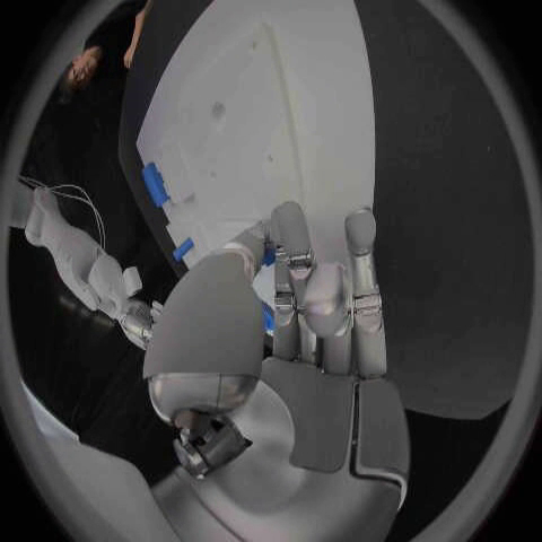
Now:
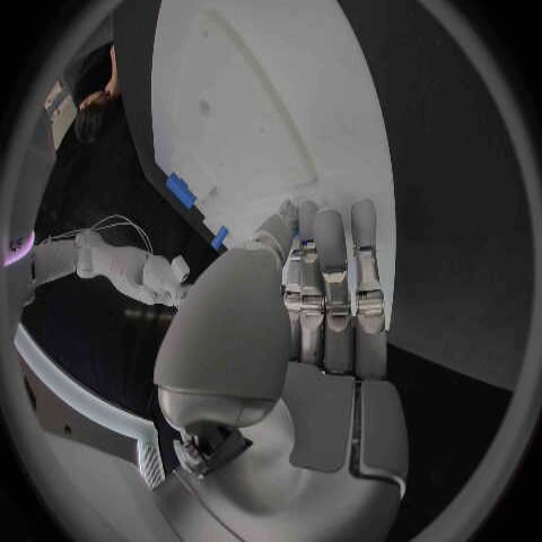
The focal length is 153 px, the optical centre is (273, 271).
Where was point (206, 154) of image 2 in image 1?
[197, 156]
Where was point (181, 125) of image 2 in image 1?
[182, 117]
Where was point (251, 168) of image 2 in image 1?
[242, 188]
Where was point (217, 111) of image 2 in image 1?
[229, 119]
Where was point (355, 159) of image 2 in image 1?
[342, 210]
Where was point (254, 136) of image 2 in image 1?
[258, 158]
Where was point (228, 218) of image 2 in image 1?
[197, 231]
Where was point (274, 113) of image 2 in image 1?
[287, 146]
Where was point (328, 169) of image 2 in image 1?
[316, 212]
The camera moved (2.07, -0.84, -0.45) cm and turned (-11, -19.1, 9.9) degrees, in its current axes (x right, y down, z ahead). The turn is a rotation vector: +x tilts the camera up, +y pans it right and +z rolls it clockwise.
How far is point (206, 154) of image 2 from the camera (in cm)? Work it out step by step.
In image 1: (197, 156)
Lens distortion: too large to triangulate
Depth ≈ 13.9 cm
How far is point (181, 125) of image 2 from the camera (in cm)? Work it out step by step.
In image 1: (182, 117)
Lens distortion: too large to triangulate
Depth ≈ 11.8 cm
